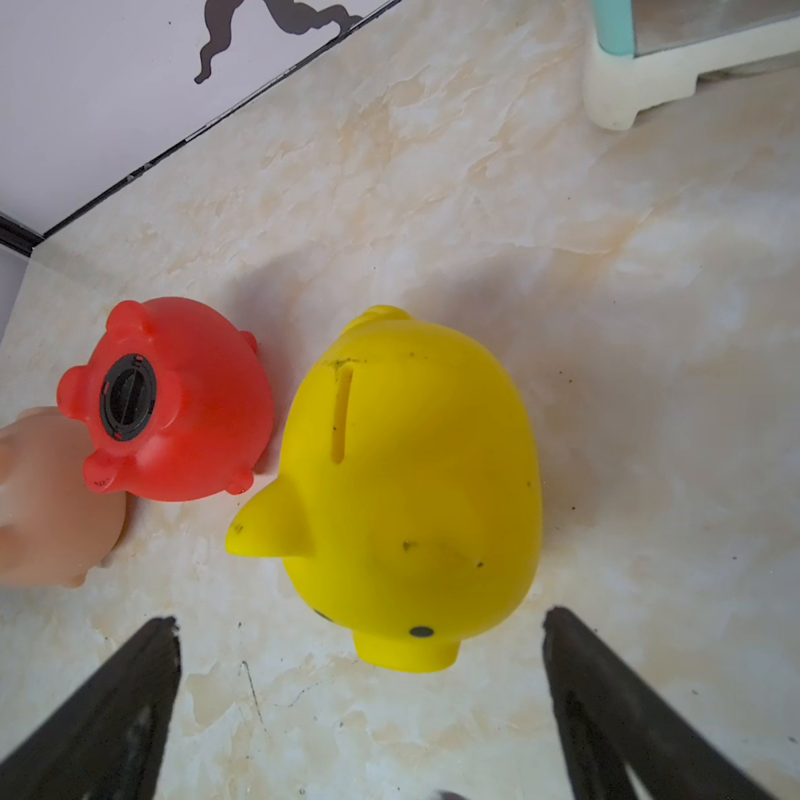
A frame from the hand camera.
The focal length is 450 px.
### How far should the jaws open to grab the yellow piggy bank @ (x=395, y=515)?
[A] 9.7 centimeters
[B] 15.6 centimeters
[A]

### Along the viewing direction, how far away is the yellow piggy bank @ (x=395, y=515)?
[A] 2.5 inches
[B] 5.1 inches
[B]

